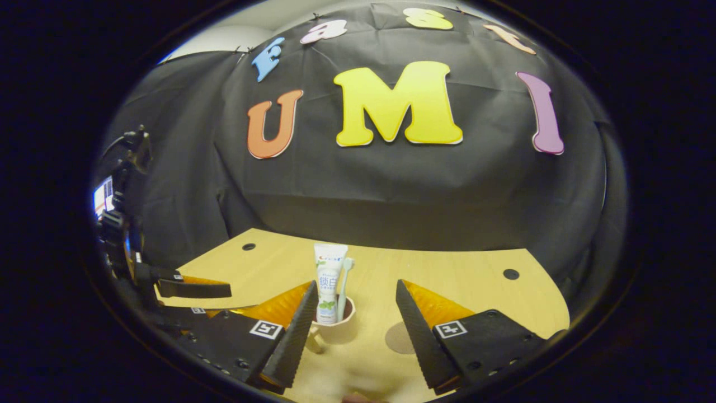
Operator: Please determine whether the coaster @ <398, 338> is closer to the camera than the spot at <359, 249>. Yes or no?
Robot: Yes
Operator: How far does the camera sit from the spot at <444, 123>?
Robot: 15.2in
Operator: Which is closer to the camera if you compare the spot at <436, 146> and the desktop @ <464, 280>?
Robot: The desktop @ <464, 280>
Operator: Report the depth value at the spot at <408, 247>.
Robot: 21.1in
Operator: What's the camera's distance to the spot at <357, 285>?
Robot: 15.0in
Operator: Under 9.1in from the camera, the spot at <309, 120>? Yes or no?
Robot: No
